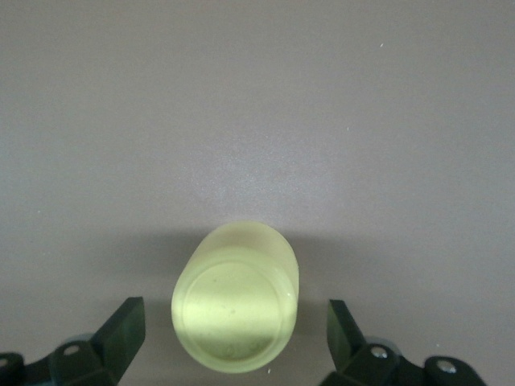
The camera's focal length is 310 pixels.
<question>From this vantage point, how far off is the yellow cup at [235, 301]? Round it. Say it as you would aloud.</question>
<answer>Five inches</answer>
